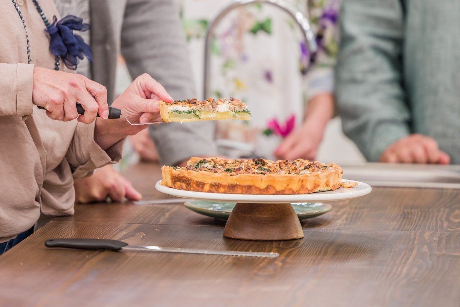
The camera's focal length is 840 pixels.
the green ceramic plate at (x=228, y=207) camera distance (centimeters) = 137.4
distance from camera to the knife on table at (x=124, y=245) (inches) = 45.0
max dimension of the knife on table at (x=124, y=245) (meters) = 0.319
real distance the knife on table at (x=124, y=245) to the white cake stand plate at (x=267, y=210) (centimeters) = 21.4
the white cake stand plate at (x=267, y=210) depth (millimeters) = 1207
